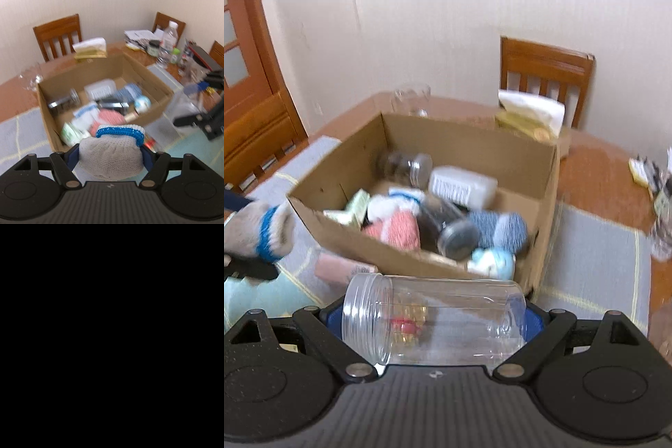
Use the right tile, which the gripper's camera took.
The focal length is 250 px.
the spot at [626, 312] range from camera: 26 cm
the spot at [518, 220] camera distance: 30 cm
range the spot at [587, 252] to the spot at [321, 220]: 34 cm
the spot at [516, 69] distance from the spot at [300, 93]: 164 cm
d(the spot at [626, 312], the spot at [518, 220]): 19 cm
